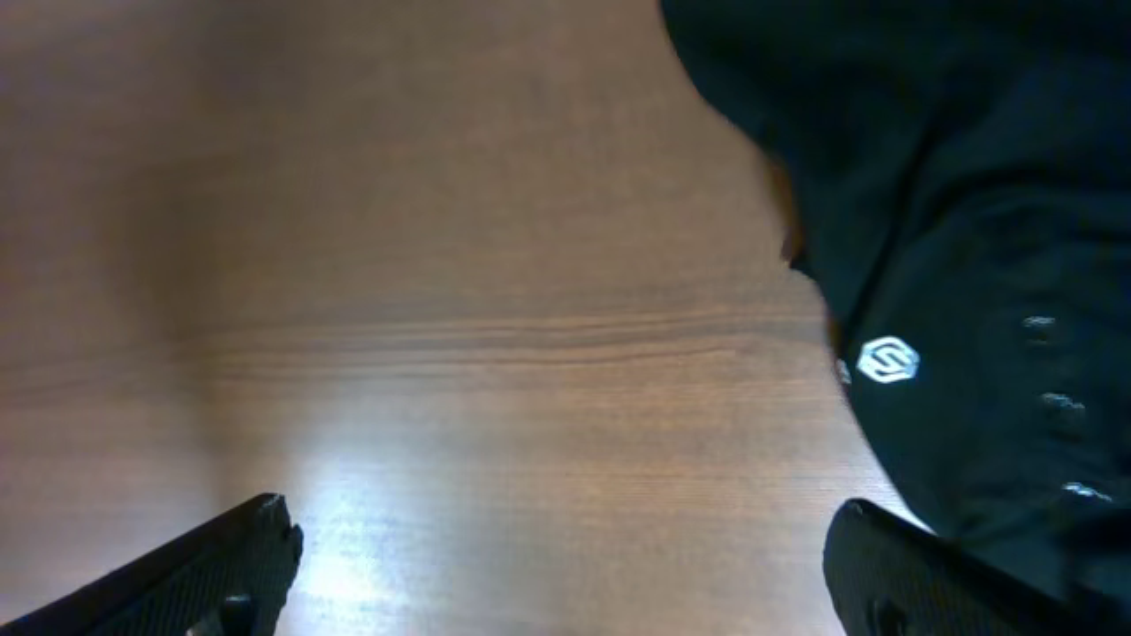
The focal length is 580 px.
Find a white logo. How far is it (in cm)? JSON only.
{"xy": [889, 359], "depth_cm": 27.0}
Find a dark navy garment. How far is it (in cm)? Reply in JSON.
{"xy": [937, 108], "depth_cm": 24.9}
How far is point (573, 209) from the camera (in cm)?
32.3
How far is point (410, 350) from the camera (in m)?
0.373
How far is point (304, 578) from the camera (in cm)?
44.3
